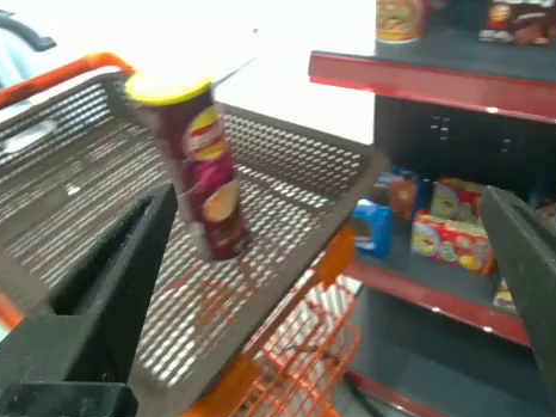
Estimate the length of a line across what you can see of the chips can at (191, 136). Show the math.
Real span ~ 19.0 cm
Edge pixels: (161, 71), (245, 251)
Apparent span = sqrt((245 - 161)**2 + (251 - 71)**2) = 199 px
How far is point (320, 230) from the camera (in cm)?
37.5
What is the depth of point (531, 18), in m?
0.45
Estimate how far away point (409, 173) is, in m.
0.71
